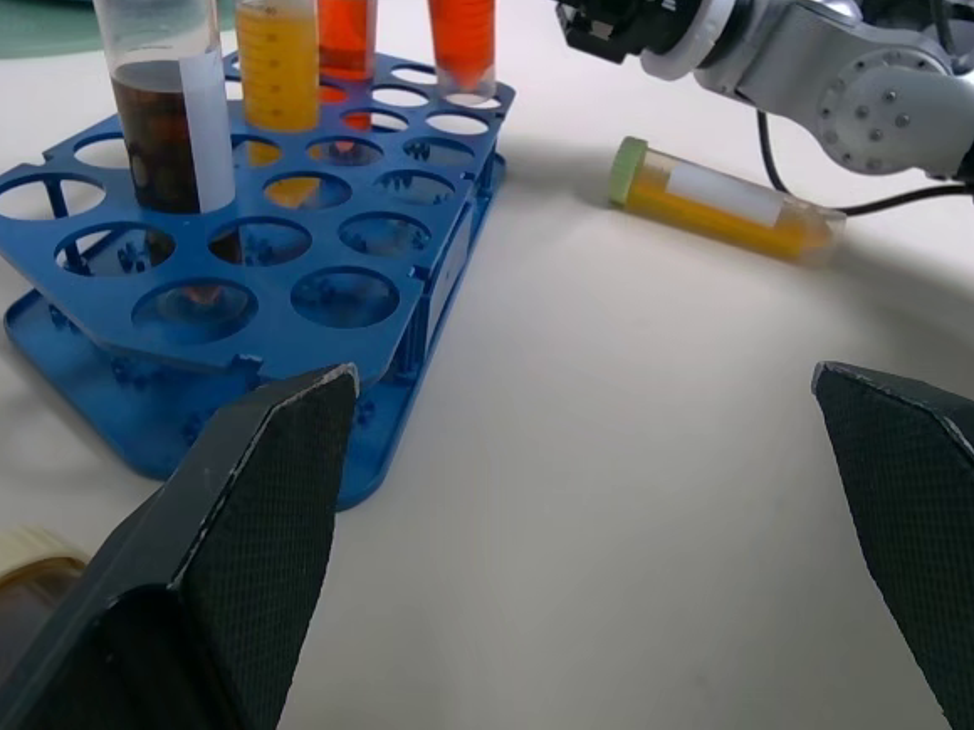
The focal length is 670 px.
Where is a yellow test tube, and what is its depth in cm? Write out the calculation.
Position in the image: (682, 193)
Endpoints: (613, 167), (833, 247)
Span in pixels = sqrt((833 - 613)^2 + (247 - 167)^2) = 234 px
Real span: about 11.6 cm
Depth = focal length * real span / span in pixels = 670 * 11.6 / 234 = 33.2 cm
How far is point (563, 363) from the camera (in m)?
0.24
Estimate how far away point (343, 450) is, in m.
0.10
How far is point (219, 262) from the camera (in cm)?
17.9
